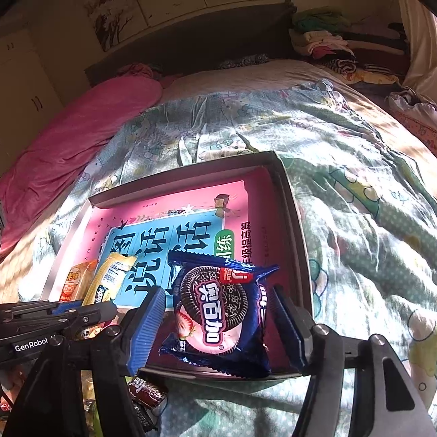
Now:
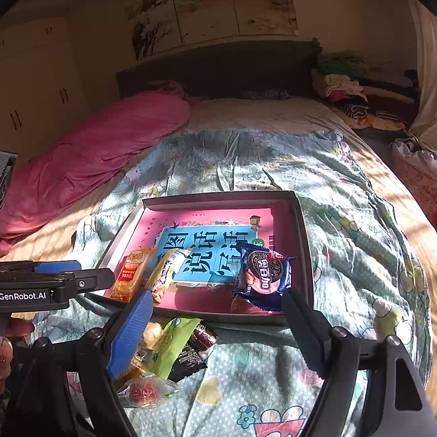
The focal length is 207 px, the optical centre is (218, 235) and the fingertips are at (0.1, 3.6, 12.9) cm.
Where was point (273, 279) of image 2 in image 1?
[228, 324]
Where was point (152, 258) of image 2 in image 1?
[91, 275]
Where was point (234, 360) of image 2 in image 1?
[196, 419]
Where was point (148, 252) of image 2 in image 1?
[85, 268]
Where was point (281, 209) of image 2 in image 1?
[259, 179]
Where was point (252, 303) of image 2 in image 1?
[197, 364]
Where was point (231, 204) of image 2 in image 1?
[191, 183]
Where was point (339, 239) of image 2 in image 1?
[353, 217]
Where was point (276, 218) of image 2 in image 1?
[252, 194]
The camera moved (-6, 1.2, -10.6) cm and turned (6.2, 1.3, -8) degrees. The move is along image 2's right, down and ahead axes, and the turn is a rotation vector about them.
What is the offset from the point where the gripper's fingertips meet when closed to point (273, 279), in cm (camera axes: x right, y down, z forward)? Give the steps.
Match in image 1: (228, 324)
Lens distortion: small
Corrected for the turn = (228, 324) rotated by (-6.2, -1.3, 8) degrees = (209, 352)
Shift in y = 352 - 279 = 73 px
Pixels from centre = 352 - 235 = 117 px
Depth = (focal length * move down - pixels from centre * move ahead) / shift = (207 * 1.2 - 117 * (-10.6)) / 73 = (248.4 - (-1240.2)) / 73 = 1488.6 / 73 = 20.4 cm
Right of the camera ~ 5.6 cm
Down from the camera ~ 4.6 cm
Offset = (right, down, depth) - fingertips = (5.6, 4.6, 20.4) - (0.1, 3.6, 12.9) = (5.5, 1.0, 7.5) cm
Between the fingers? no
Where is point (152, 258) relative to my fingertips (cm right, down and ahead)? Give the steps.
Match in image 1: (91, 275)
Lens distortion: too large to triangulate
Depth by eye ~ 30.6 cm
Right of the camera ~ -10.2 cm
Down from the camera ~ 3.6 cm
Offset = (right, down, depth) - fingertips = (-10.2, 3.6, 30.6) - (0.1, 3.6, 12.9) = (-10.3, 0.0, 17.7) cm
Between the fingers? no
